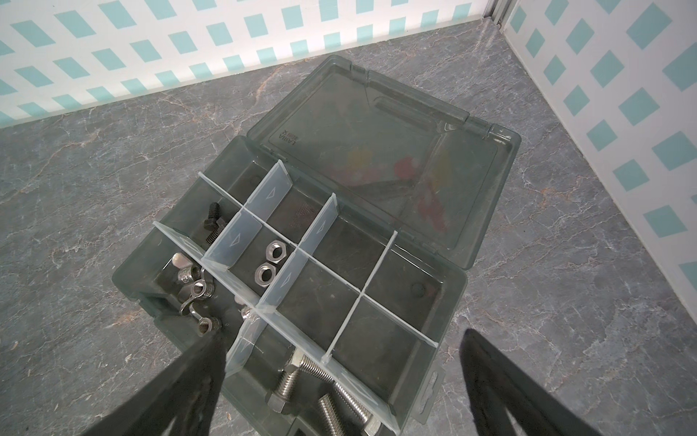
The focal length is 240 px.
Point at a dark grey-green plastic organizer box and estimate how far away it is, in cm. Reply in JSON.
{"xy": [366, 174], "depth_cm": 32.2}
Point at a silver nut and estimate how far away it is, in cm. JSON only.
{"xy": [277, 250], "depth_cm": 28.9}
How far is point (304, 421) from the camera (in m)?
0.23
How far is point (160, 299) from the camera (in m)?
0.26
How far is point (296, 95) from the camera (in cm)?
35.7
